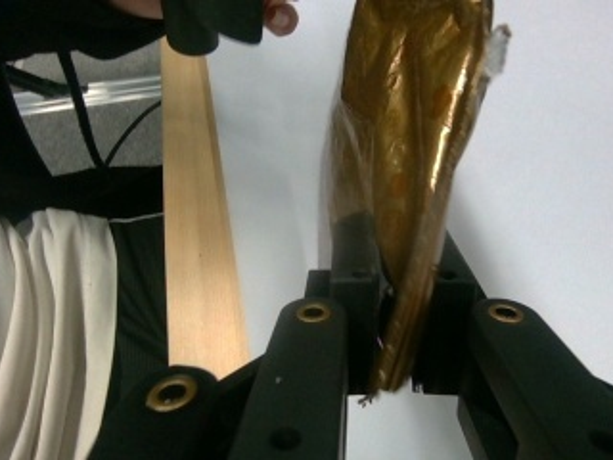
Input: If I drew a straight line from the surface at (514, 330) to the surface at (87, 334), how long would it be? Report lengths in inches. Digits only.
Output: 12.3
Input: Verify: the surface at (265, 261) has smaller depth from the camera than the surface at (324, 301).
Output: No.
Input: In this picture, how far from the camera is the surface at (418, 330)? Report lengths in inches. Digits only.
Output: 3.1
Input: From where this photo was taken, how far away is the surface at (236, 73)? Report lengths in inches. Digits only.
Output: 15.8
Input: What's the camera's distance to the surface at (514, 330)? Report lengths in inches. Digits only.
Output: 2.6
